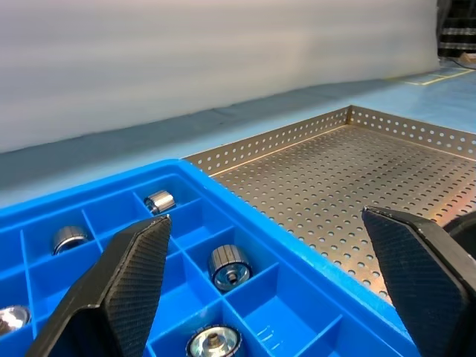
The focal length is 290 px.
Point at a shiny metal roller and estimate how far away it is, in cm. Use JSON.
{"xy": [159, 201], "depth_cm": 29.3}
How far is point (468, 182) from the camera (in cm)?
38.7
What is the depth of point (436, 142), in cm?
47.8
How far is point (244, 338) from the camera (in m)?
0.175
